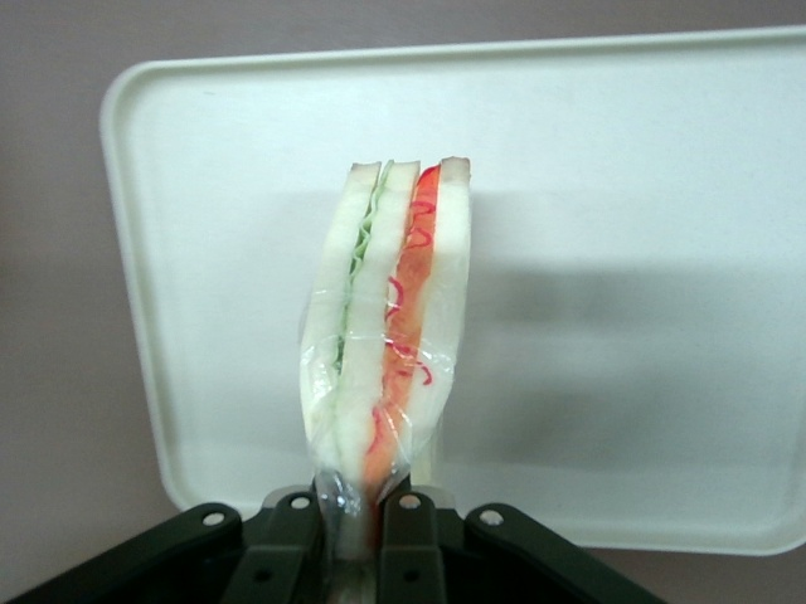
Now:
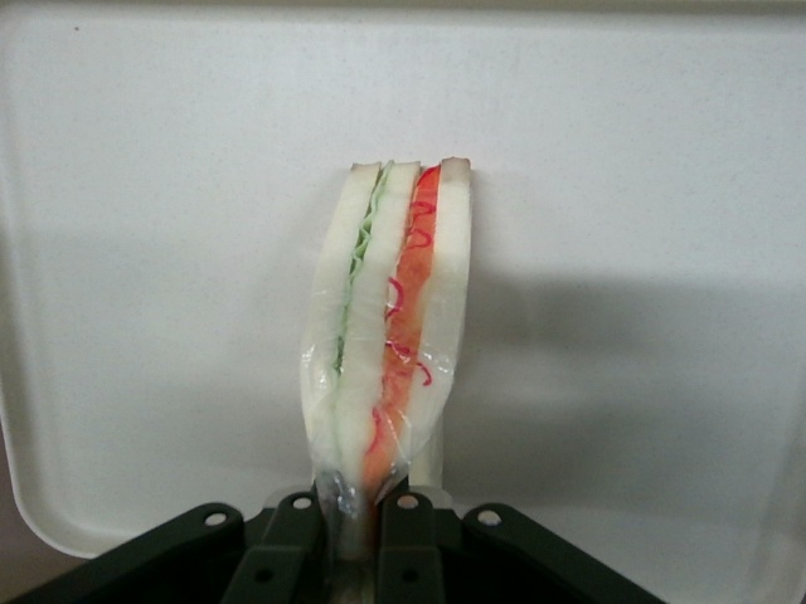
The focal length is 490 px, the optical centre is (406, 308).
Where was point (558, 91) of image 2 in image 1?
[605, 115]
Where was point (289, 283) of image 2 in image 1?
hidden
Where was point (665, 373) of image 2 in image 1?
[703, 336]
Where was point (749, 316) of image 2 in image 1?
[771, 285]
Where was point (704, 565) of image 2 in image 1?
[745, 495]
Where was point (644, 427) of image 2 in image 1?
[688, 382]
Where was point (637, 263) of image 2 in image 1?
[676, 249]
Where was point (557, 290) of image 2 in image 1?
[610, 275]
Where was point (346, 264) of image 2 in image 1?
moved
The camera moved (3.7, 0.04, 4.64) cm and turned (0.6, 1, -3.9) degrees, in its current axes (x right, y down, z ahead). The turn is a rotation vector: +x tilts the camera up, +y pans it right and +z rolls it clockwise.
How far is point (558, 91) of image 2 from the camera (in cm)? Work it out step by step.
Match in image 1: (605, 115)
Lens distortion: small
Corrected for the turn = (605, 115) rotated by (-0.6, -1, 3.9) degrees = (607, 136)
Shift in x = 607 - 558 = 49 px
Pixels from centre = 607 - 406 = 201 px
Depth = (focal length · move right - pixels from centre · move ahead) / shift = (490 · 3.7 - 201 · 4.64) / 49 = (1813 - 932.64) / 49 = 880.36 / 49 = 18.0 cm
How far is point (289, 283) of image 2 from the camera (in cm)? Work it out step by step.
Match in image 1: hidden, so can't triangulate
Depth ≈ 21.2 cm
